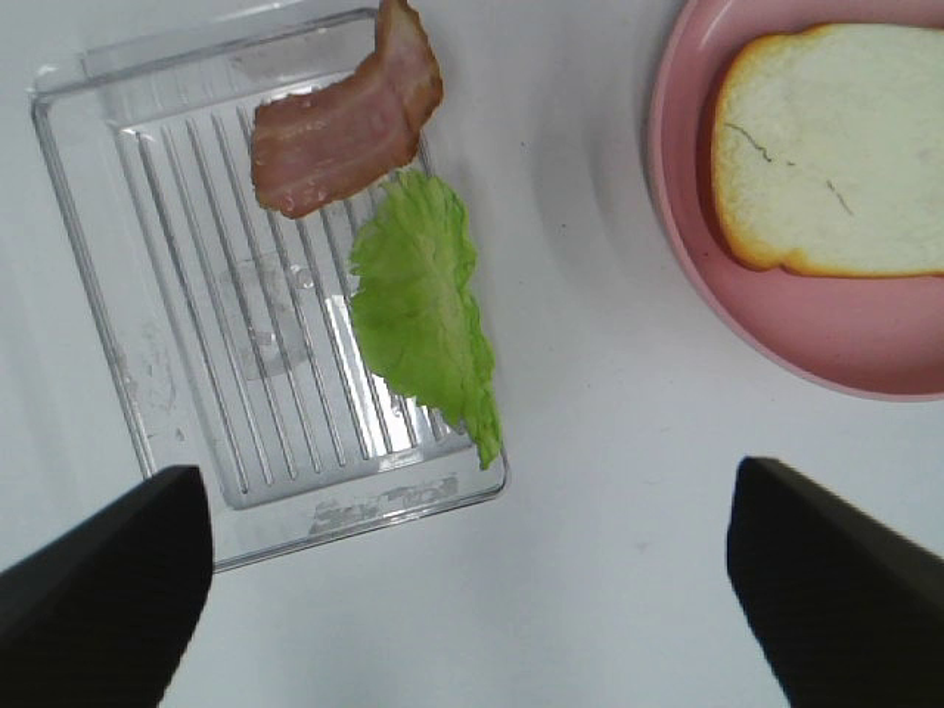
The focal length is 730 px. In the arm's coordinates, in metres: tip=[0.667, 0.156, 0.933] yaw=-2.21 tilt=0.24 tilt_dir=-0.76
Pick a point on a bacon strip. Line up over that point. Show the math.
Bacon strip: at (329, 140)
Where the gripper would land: (447, 344)
Gap right in the picture ≈ -0.051 m
Gap up in the picture ≈ 0.083 m
Picture right, in the arm's axes = (cos(yaw), sin(yaw)) = (cos(-2.21), sin(-2.21)) = (-0.597, -0.803)
Picture up, in the arm's axes = (-sin(yaw), cos(yaw)) = (0.803, -0.597)
Move = gap right * picture right + gap up * picture up = -0.051 * (-0.597, -0.803) + 0.083 * (0.803, -0.597) = (0.097, -0.009) m
Target = tip + move = (0.667, 0.156) + (0.097, -0.009) = (0.764, 0.147) m
Length of the move = sqrt(0.097^2 + (-0.009)^2) = 0.097 m
Lined up already (within 0.02 m)? 0.097 >= 0.02, so no
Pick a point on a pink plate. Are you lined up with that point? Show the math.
Pink plate: at (866, 338)
Where the gripper would land: (447, 344)
Gap right in the picture ≈ 0.181 m
Gap up in the picture ≈ 0.003 m
Picture right, in the arm's axes = (cos(yaw), sin(yaw)) = (cos(-2.21), sin(-2.21)) = (-0.597, -0.803)
Picture up, in the arm's axes = (-sin(yaw), cos(yaw)) = (0.803, -0.597)
Move = gap right * picture right + gap up * picture up = 0.181 * (-0.597, -0.803) + 0.003 * (0.803, -0.597) = (-0.106, -0.147) m
Target = tip + move = (0.667, 0.156) + (-0.106, -0.147) = (0.561, 0.009) m
Length of the move = sqrt((-0.106)^2 + (-0.147)^2) = 0.181 m
Lined up (within 0.02 m)? 0.181 >= 0.02, so no
